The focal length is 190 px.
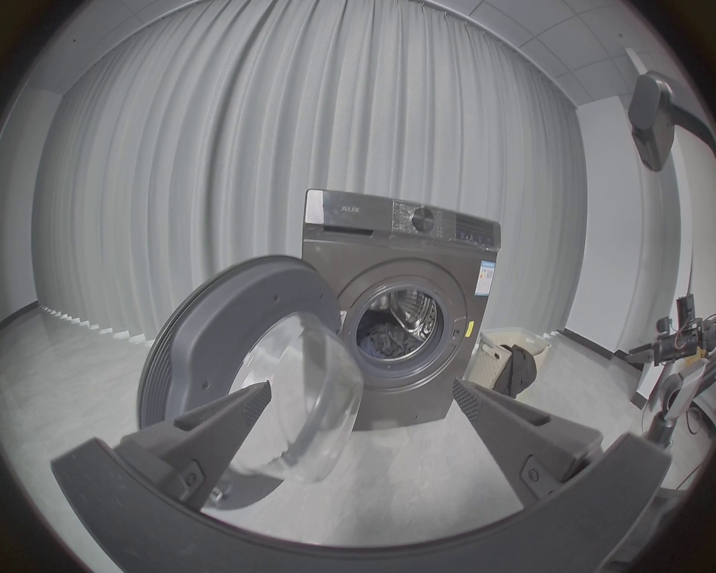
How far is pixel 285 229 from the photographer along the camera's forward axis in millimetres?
916

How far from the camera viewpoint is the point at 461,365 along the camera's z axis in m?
0.63

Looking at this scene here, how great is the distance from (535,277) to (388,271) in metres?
1.61

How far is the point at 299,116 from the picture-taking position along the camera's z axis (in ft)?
2.54

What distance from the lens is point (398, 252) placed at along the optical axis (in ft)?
1.59

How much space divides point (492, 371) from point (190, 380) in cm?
104.3

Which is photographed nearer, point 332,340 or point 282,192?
point 332,340

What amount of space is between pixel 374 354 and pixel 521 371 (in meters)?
0.63

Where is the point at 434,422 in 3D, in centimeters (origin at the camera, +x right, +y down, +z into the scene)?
(33.9, 60.5, 71.3)

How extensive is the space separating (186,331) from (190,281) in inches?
41.70

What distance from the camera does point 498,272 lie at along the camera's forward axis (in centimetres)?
120.5

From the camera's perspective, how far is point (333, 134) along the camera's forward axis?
83.6cm

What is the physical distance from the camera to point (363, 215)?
44.7cm

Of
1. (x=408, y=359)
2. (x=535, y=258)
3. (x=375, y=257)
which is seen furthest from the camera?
(x=535, y=258)

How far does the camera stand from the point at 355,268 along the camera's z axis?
19.15 inches

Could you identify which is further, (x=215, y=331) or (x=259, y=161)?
(x=259, y=161)

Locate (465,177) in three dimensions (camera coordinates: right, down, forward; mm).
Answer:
(652, -663, 988)

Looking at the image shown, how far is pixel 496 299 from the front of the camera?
1265 mm

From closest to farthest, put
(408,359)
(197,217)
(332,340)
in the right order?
(332,340) → (408,359) → (197,217)

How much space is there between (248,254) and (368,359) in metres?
0.79

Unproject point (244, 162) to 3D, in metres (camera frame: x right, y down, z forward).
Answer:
(-0.563, -0.614, 0.775)

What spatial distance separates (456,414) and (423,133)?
1466 mm

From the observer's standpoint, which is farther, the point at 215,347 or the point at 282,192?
the point at 282,192
